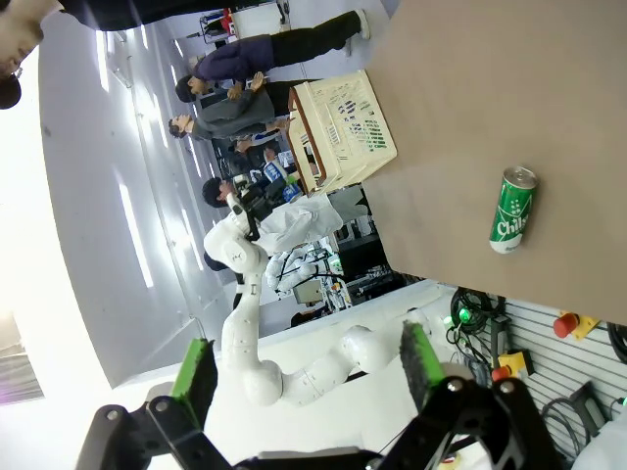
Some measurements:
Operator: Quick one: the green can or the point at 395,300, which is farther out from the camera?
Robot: the point at 395,300
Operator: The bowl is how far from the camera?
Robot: This photo doesn't show any bowl.
